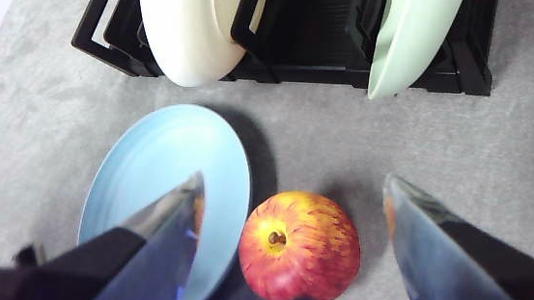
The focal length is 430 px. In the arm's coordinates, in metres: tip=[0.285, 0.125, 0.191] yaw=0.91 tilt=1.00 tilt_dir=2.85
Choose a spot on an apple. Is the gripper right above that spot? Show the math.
Apple: pixel (300, 241)
Where the gripper would land: (433, 275)
Error right in the image ≈ -0.059 m
Error up in the image ≈ 0.012 m
Image right, in the arm's axes = (cos(yaw), sin(yaw)) = (cos(0.91), sin(0.91)) = (0.614, 0.790)
Image up, in the arm's axes = (-sin(yaw), cos(yaw)) = (-0.790, 0.614)
Move = error right × image right + error up × image up = -0.059 × (0.614, 0.790) + 0.012 × (-0.790, 0.614) = (-0.046, -0.039) m
Target = tip + move = (0.285, 0.125) + (-0.046, -0.039) = (0.239, 0.086) m
Distance to move = √((-0.046)² + (-0.039)²) = 0.060 m
Lined up (within 0.02 m)? 0.060 ≥ 0.02, so no
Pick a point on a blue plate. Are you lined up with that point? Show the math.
Blue plate: pixel (180, 140)
Where the gripper would land: (433, 275)
Error right in the image ≈ -0.226 m
Error up in the image ≈ 0.138 m
Image right, in the arm's axes = (cos(yaw), sin(yaw)) = (cos(0.91), sin(0.91)) = (0.614, 0.790)
Image up, in the arm's axes = (-sin(yaw), cos(yaw)) = (-0.790, 0.614)
Move = error right × image right + error up × image up = -0.226 × (0.614, 0.790) + 0.138 × (-0.790, 0.614) = (-0.248, -0.094) m
Target = tip + move = (0.285, 0.125) + (-0.248, -0.094) = (0.037, 0.031) m
Distance to move = √((-0.248)² + (-0.094)²) = 0.265 m
Lined up (within 0.02 m)? 0.265 ≥ 0.02, so no
